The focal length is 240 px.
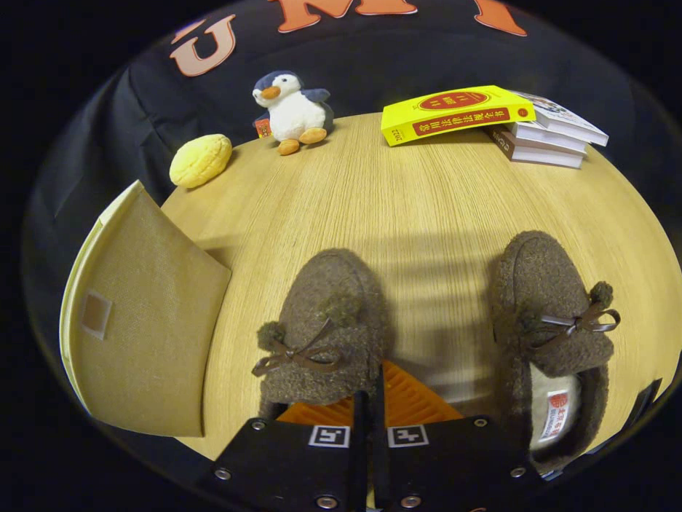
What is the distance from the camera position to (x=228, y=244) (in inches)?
10.11

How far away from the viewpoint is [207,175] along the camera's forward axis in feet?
1.244

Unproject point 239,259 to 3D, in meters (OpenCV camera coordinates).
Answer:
(-0.108, 0.003, 0.236)

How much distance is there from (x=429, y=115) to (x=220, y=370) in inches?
15.19

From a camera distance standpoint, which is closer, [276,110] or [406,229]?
[406,229]

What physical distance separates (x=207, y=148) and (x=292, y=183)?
236mm

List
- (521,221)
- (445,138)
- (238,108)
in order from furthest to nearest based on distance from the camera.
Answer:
(238,108), (445,138), (521,221)

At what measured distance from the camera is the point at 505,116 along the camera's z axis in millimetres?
192

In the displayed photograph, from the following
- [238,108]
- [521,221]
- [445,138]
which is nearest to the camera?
[521,221]

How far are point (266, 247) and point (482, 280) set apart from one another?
199 millimetres

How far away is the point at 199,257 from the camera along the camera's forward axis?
18.6 cm

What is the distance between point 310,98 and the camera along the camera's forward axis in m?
0.296

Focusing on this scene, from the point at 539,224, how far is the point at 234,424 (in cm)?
34.3

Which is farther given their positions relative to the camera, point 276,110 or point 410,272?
point 276,110

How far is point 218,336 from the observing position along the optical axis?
0.188 m

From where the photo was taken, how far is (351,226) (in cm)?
21.8

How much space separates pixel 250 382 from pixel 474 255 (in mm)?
215

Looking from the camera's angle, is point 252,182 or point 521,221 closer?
point 521,221

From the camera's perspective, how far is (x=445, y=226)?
19.1 cm

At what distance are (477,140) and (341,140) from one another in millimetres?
206

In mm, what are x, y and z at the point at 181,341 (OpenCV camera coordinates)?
(-136, 78, 155)

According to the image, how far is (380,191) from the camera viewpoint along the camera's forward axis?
0.237 metres

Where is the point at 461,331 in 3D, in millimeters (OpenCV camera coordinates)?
(80, 58, 138)
